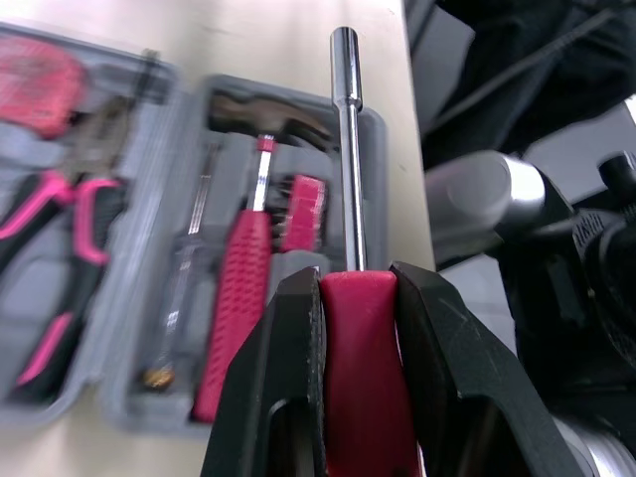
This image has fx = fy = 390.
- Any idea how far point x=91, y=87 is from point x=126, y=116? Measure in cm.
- 3.0 centimeters
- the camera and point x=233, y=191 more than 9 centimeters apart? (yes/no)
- yes
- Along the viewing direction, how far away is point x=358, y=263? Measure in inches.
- 3.9 inches
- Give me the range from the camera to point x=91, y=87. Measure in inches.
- 8.4 inches
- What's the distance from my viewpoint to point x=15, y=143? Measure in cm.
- 19.0 centimeters
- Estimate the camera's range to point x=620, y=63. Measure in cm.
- 80.8 centimeters
